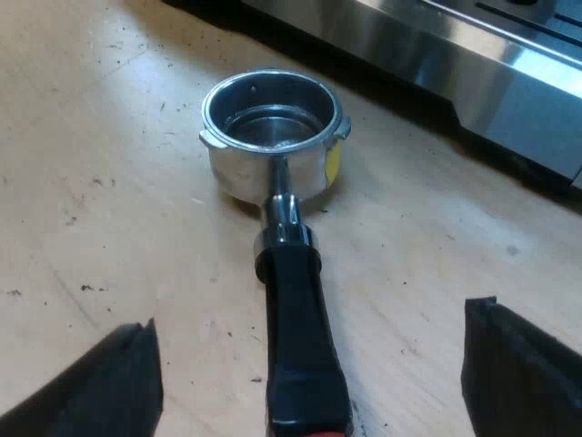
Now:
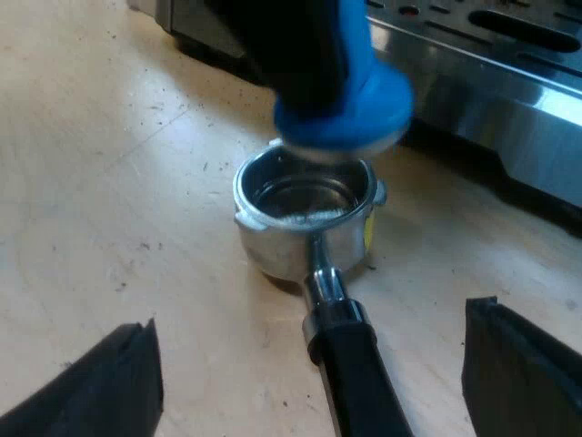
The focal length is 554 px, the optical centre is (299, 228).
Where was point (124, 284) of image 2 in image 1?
[74, 218]
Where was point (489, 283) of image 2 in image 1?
[436, 229]
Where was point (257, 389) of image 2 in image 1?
[204, 320]
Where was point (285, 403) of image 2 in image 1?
[229, 334]
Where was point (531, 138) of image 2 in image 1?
[484, 88]
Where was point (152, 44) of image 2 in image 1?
out of view
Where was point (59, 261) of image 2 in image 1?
[9, 194]
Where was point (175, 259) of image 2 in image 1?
[127, 196]
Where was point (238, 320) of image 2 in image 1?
[189, 255]
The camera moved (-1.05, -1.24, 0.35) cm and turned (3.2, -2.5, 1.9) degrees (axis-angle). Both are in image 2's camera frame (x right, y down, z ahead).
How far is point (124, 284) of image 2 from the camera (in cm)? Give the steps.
Same point in image 1: (74, 218)
Lens distortion: small
Without the rotation = (74, 218) rotated by (-3.2, 2.5, -1.9) degrees = (102, 256)
Parallax in y = 256 - 284 = -28 px
Pixels from centre = 256 - 228 = 28 px
Depth = (focal length · move down - pixels from centre · move ahead) / parallax = (554 · (-1.24) - 28 · 0.35) / (-28) = (-686.96 - 9.8) / (-28) = -696.76 / (-28) = 24.9 cm
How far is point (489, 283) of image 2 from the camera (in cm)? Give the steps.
Same point in image 1: (436, 229)
Lens distortion: small
Without the rotation = (436, 229) rotated by (-3.2, 2.5, -1.9) degrees = (463, 255)
Parallax in y = 255 - 283 = -28 px
Pixels from centre = 255 - 228 = 27 px
Depth = (focal length · move down - pixels from centre · move ahead) / parallax = (554 · (-1.24) - 27 · 0.35) / (-28) = (-686.96 - 9.45) / (-28) = -696.41 / (-28) = 24.9 cm
